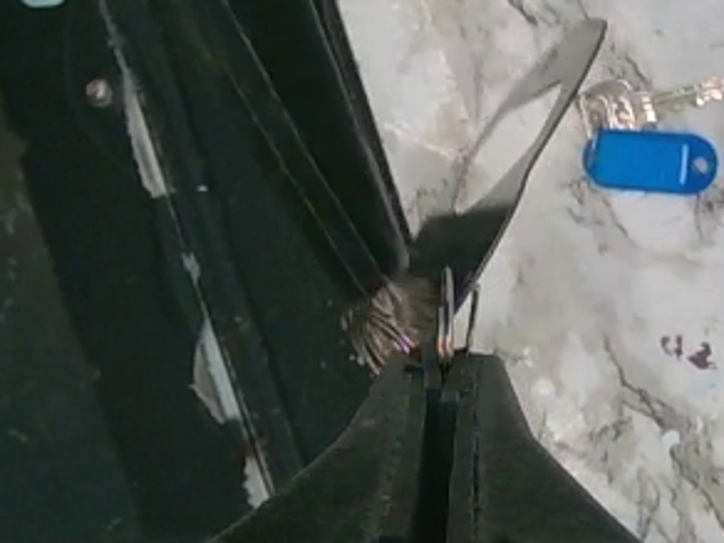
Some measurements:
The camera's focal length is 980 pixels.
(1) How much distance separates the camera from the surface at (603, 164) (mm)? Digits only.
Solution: 349
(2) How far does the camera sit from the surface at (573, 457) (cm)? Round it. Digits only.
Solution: 37
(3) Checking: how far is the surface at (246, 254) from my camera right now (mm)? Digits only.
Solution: 409
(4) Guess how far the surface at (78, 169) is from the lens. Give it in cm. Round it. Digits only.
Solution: 43
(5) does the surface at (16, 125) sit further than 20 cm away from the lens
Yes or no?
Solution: yes
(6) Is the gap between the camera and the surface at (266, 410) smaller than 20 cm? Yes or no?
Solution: no
